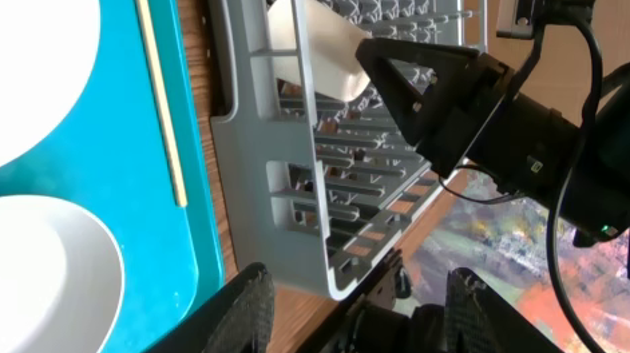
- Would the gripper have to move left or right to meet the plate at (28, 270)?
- Left
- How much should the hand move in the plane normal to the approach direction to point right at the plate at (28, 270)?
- Left 194 mm, down 112 mm
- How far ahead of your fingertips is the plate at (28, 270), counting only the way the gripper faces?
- Roughly 119 mm
